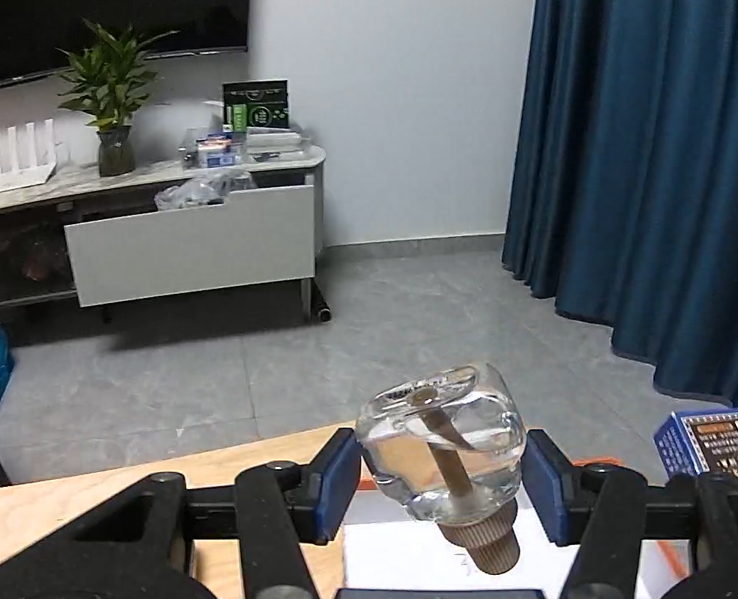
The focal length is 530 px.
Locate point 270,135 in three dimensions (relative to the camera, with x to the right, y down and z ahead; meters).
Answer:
(-0.286, -0.464, 1.444)

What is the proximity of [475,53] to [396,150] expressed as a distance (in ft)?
1.39

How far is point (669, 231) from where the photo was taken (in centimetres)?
116.2

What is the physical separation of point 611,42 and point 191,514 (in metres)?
1.47

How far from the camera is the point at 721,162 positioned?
3.093ft

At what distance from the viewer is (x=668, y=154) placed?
3.622 feet

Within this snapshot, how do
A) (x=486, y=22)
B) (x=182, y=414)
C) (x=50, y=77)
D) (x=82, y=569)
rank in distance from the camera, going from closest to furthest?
1. (x=82, y=569)
2. (x=182, y=414)
3. (x=50, y=77)
4. (x=486, y=22)

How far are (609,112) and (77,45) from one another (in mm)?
1509

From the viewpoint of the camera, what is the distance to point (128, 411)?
1113 mm

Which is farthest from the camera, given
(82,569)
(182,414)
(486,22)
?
(486,22)

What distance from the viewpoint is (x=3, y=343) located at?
1.18 m

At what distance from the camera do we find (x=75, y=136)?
138.1 cm

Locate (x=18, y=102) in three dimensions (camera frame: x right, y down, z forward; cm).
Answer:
(-108.0, -59.5, 127.1)

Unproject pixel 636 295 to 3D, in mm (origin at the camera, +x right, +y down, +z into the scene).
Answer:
(700, -15, 1272)

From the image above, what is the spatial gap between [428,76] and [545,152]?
17.74 inches

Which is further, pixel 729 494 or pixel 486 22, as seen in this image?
pixel 486 22

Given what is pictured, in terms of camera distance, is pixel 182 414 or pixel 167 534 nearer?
pixel 167 534

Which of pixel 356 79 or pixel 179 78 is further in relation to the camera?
pixel 356 79

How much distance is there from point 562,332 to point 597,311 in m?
0.14

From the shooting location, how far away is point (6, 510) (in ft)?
1.22

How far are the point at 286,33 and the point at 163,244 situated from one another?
2.496 feet

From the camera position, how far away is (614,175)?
132.2 centimetres

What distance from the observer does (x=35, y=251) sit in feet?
4.05
